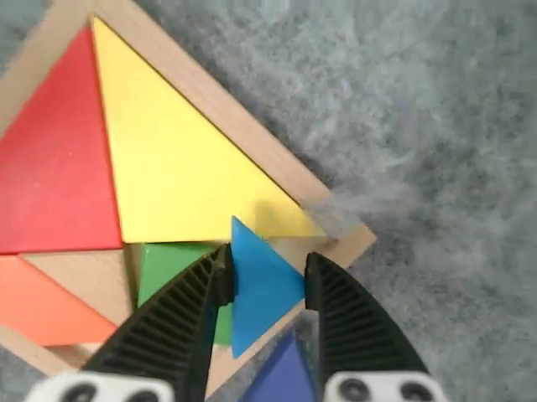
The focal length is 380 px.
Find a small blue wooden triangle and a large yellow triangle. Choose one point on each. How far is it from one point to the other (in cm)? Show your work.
Small blue wooden triangle: pixel (256, 294), depth ≈ 11.9 cm
Large yellow triangle: pixel (176, 159), depth ≈ 12.2 cm
Difference across the image ≈ 5.0 cm
Depth difference = 12.2 - 11.9 = 0.3 cm
Distance = √(difference across the image² + depth difference²) = √(5.0² + 0.3²) = 5.0 cm
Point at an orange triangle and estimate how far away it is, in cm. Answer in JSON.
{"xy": [42, 306], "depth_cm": 13.3}
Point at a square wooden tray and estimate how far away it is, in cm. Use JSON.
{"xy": [244, 136], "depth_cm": 12.2}
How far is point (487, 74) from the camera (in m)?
0.127
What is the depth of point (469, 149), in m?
0.134
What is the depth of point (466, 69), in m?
0.127
